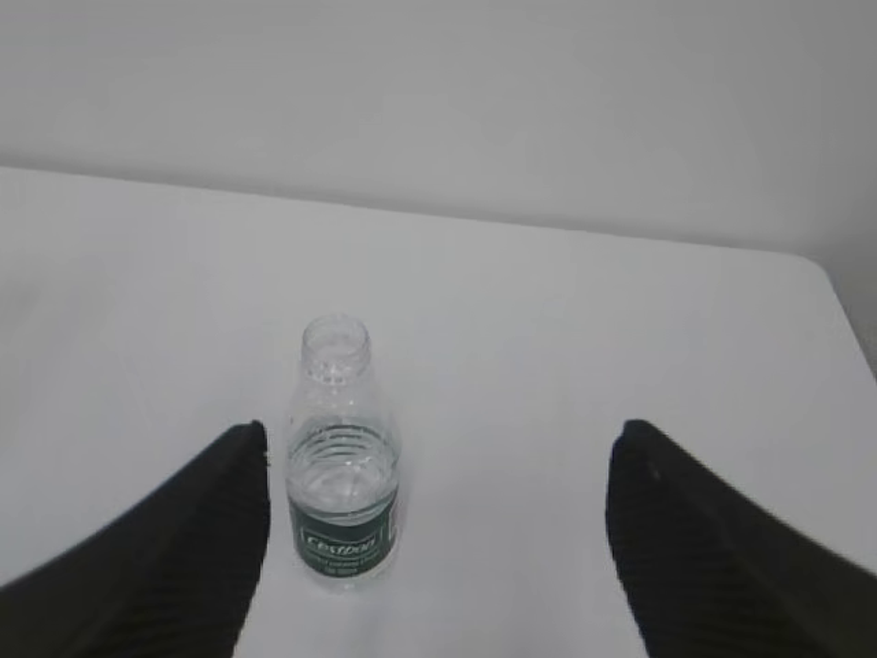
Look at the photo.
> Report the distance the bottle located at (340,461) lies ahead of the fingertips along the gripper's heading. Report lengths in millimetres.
Roughly 157 mm.
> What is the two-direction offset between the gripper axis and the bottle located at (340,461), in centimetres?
Left 4.2 cm; down 12.3 cm.
